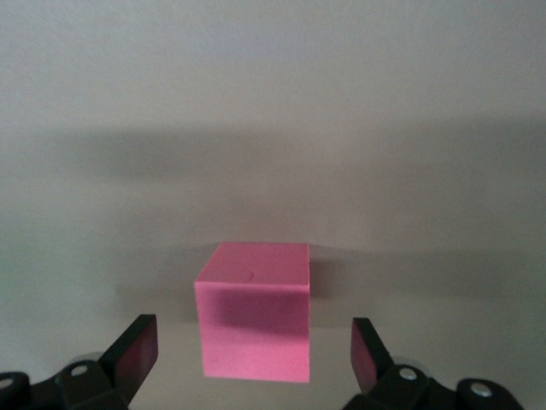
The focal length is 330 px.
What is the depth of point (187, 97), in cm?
18.9
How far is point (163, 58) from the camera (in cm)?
18.1
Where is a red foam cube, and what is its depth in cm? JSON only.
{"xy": [252, 321], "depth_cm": 16.6}
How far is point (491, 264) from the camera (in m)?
0.21
